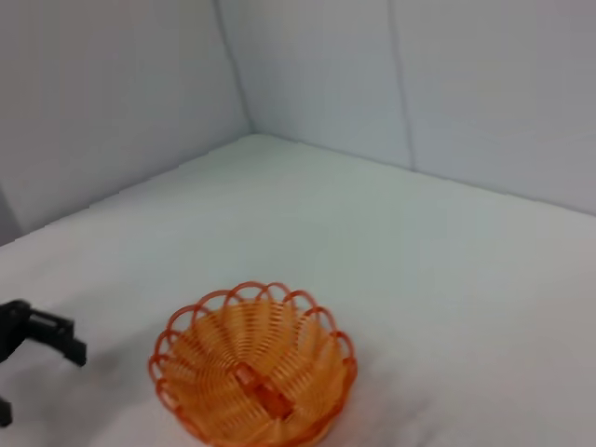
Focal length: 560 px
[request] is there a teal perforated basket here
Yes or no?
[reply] No.
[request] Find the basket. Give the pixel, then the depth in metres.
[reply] (256, 373), 0.426m
